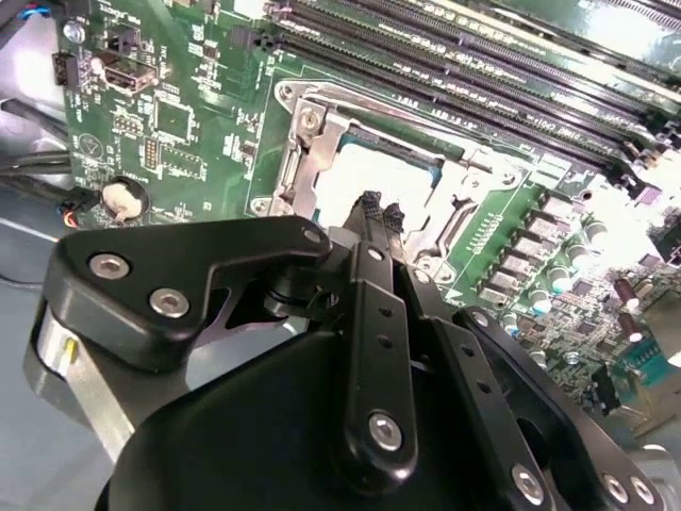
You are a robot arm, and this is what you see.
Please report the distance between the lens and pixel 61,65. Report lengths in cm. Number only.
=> 17.1
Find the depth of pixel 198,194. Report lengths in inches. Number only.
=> 8.0
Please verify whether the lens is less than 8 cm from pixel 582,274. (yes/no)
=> no
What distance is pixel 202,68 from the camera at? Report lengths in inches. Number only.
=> 6.5
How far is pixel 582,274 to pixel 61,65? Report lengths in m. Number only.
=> 0.240
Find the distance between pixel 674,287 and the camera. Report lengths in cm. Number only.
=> 18.4
